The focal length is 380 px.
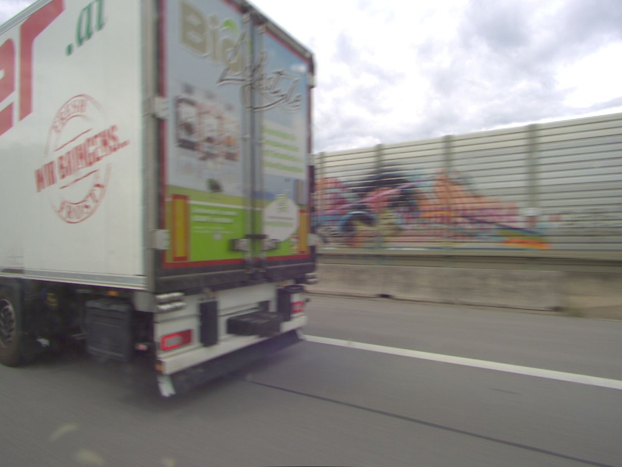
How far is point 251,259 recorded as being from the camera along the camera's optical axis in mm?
2653

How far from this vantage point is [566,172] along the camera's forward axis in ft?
30.0

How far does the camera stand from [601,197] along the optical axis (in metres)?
8.80

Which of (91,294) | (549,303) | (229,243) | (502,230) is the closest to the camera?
(229,243)

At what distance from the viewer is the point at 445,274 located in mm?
9183

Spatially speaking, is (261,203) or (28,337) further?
(28,337)

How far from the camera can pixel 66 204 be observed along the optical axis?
12.3 feet

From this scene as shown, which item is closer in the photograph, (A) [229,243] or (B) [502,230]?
(A) [229,243]

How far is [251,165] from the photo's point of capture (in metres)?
2.67

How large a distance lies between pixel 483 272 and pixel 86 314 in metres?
7.95

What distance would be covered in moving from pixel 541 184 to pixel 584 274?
223 centimetres

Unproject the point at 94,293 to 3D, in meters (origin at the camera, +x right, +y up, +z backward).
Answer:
(-2.20, -0.59, -3.84)

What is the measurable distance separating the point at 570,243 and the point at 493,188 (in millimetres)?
2122

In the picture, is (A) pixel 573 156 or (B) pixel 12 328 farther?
(A) pixel 573 156

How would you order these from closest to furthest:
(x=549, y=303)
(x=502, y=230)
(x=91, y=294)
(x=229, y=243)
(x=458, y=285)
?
1. (x=229, y=243)
2. (x=91, y=294)
3. (x=549, y=303)
4. (x=458, y=285)
5. (x=502, y=230)

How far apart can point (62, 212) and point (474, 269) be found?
9314mm

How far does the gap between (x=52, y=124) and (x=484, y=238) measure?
9506 mm

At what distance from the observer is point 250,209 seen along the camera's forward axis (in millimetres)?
2668

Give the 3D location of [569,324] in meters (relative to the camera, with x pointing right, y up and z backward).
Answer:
(4.78, -1.62, -7.09)

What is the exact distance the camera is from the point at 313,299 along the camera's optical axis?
3.80 m

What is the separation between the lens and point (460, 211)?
33.9 feet

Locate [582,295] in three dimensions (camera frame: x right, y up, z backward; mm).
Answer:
(5475, -1201, -7768)

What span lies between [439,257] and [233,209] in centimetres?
896
